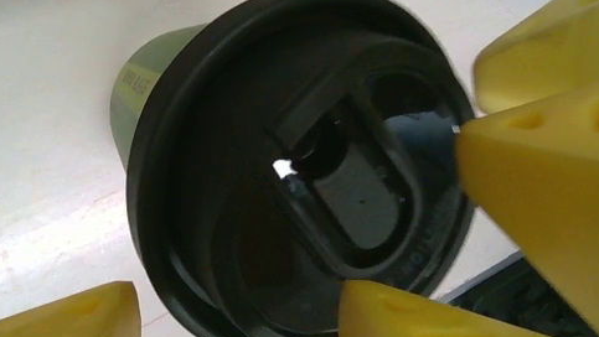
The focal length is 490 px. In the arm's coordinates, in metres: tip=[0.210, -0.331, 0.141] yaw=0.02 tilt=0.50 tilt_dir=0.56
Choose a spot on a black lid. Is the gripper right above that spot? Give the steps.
Black lid: pixel (298, 200)
Where the gripper would land: (239, 305)
Gap right in the image: about 0.009 m
Gap up in the image: about 0.021 m
Image right, in the arm's axes = (cos(yaw), sin(yaw)) = (cos(0.02), sin(0.02)) = (1.000, 0.020)
Image up, in the arm's axes = (-sin(yaw), cos(yaw)) = (-0.020, 1.000)
Move = gap right * image right + gap up * image up = 0.009 * (1.000, 0.020) + 0.021 * (-0.020, 1.000) = (0.009, 0.021) m
New position = tip + move = (0.210, -0.331) + (0.009, 0.021) = (0.219, -0.310) m
Distance to move = sqrt(0.009^2 + 0.021^2) = 0.023 m
Lined up (within 0.02 m)? 0.023 >= 0.02, so no
